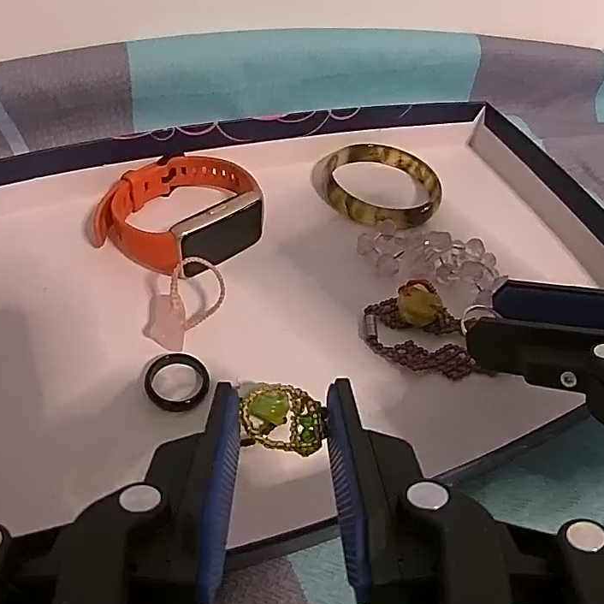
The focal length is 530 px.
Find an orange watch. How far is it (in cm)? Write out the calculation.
Location: (221, 231)
Edge pixels: (91, 231), (262, 196)
Size in the image = √((262 − 91)² + (231 − 196)²) = 175 px
Real size ≈ 7.3 cm
Distance = focal length × real size ÷ size in the image = 530 × 7.3 ÷ 175 = 22.1 cm
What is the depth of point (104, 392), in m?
0.172
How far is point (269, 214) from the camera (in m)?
0.245
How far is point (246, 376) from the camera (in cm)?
18.3
